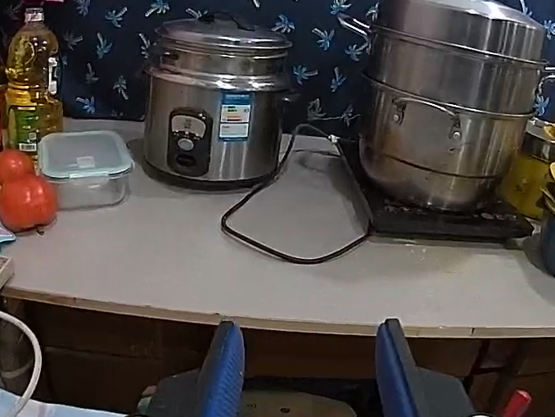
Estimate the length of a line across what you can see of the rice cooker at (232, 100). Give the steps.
Physical span ≈ 21.7 cm
Endpoints: (148, 96), (281, 103)
Span in pixels = √((281 - 148)² + (103 - 96)²) = 133 px
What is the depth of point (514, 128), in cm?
73.8
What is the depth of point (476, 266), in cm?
72.3
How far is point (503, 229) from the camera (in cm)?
77.8
